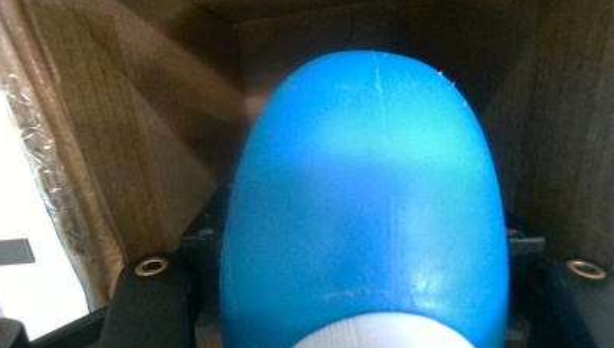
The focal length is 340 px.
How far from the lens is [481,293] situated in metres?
0.06

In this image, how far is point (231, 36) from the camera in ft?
0.63

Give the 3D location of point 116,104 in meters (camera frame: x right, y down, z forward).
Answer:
(-0.042, -0.015, 0.075)

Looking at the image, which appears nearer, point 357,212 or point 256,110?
point 357,212

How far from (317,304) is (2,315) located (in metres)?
0.37

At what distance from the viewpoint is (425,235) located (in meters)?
0.06

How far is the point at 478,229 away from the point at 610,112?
3.2cm

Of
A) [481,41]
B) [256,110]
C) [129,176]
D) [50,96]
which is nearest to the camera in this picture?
[50,96]

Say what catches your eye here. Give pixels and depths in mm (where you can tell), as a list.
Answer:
- blue bottle (364, 203): 62 mm
- white cap (378, 345)

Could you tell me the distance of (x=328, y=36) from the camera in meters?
0.20

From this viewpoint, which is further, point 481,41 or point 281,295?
point 481,41

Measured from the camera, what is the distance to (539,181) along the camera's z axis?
75 mm

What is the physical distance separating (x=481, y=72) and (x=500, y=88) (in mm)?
12

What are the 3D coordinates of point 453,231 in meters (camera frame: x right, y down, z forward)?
(0.027, 0.011, 0.063)

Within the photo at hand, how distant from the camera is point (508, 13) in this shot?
89mm

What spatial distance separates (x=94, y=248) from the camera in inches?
2.46

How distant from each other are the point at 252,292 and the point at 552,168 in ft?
0.23

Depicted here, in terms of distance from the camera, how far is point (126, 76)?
0.08 meters
